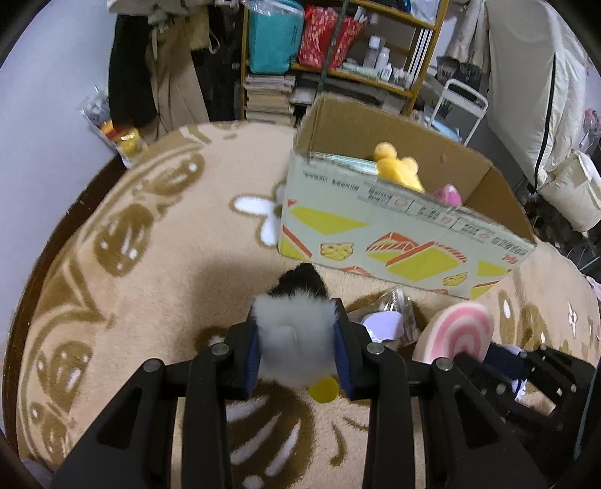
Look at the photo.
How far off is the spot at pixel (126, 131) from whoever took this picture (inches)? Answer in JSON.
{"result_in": 25.4}
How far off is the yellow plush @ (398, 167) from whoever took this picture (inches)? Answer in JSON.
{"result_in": 8.1}
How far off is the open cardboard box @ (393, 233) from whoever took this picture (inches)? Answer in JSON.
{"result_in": 6.4}
